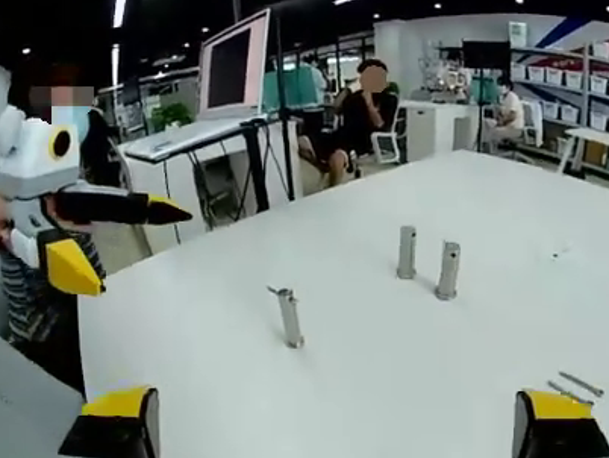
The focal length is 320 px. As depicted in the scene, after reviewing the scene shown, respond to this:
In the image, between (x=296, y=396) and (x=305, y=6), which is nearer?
(x=296, y=396)

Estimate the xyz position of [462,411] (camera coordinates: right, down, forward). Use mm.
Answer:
(123, 141, 199)

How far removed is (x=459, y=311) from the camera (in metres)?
0.307

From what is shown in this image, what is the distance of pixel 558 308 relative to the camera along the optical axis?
27.6 centimetres

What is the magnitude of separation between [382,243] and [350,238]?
0.165 ft

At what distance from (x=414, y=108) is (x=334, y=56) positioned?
3.006 meters

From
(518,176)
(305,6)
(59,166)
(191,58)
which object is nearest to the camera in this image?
(59,166)

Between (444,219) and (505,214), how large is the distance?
0.432 ft

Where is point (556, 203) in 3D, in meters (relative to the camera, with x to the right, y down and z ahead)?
(0.550, -0.067, 0.546)

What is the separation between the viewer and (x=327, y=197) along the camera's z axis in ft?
2.171

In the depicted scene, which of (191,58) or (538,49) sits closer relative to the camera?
(538,49)

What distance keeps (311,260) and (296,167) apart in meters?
1.858

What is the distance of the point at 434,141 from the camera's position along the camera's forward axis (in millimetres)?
3183

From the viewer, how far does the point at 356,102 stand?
7.731 ft

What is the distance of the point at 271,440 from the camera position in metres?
0.202

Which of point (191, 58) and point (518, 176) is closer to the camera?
point (518, 176)

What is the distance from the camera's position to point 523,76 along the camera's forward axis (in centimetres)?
371.6

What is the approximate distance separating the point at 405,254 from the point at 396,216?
7.59 inches

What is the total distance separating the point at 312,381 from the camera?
0.253 m

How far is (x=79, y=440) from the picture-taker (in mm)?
80

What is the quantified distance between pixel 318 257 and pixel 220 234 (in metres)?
0.204

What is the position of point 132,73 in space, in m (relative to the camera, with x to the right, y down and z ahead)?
(-2.910, -2.660, 4.408)

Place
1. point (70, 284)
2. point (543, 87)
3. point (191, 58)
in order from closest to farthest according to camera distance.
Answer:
1. point (70, 284)
2. point (543, 87)
3. point (191, 58)
